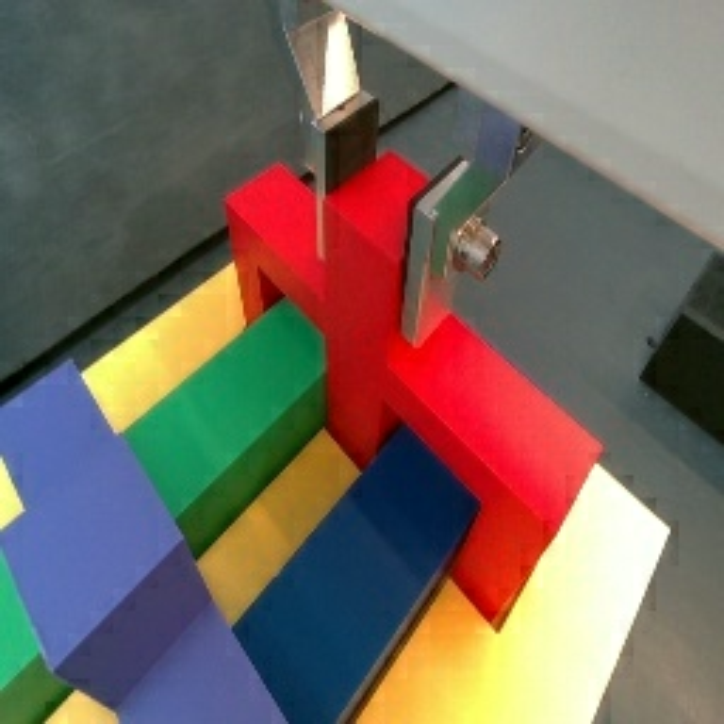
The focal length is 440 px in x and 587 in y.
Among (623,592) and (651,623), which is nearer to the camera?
(623,592)

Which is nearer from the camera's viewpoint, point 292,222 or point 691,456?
point 292,222

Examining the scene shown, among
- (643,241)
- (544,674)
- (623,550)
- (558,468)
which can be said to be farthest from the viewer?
(643,241)

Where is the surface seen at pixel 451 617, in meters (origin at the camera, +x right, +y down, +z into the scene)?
(0.037, 0.071, 0.166)

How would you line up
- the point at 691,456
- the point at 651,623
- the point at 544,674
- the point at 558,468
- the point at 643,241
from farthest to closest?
the point at 643,241, the point at 691,456, the point at 651,623, the point at 544,674, the point at 558,468

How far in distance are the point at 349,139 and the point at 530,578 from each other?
14.1 cm

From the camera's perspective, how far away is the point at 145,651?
110mm

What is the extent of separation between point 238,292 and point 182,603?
0.151m

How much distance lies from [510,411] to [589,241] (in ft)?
0.921

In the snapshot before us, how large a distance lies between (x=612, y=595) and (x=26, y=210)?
348mm

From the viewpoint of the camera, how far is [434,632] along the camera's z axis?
0.163 metres

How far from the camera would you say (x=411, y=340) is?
133 millimetres

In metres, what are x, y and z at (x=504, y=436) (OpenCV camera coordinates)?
(0.047, 0.017, 0.136)

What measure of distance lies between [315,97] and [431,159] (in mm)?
314

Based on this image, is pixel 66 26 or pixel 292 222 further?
pixel 66 26

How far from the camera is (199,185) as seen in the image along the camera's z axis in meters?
0.328

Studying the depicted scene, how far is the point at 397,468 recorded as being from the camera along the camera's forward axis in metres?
0.163

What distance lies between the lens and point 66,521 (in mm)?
101

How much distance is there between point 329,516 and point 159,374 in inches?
4.36

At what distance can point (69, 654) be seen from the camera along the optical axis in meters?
0.088

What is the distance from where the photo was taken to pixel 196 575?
0.370ft

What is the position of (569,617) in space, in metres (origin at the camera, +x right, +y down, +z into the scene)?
(0.082, 0.072, 0.167)

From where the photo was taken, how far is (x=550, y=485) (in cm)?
12.9
